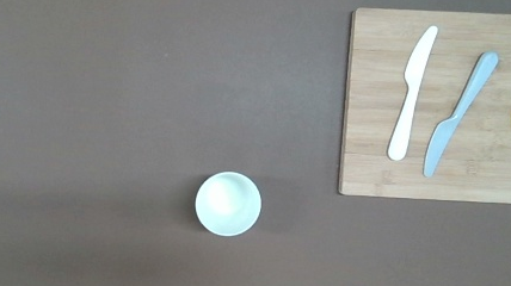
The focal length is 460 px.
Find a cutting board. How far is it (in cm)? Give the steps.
Pixel: (490, 165)
Endpoints: (459, 199), (468, 14)
Span in the image = sqrt((468 - 459)^2 + (199 - 14)^2) = 185 px
True span: about 24.0 cm
Depth = focal length * true span / span in the image = 460 * 24.0 / 185 = 59.7 cm
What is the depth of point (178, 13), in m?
0.602
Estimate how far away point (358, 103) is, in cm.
59.8
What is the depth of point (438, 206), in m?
0.618
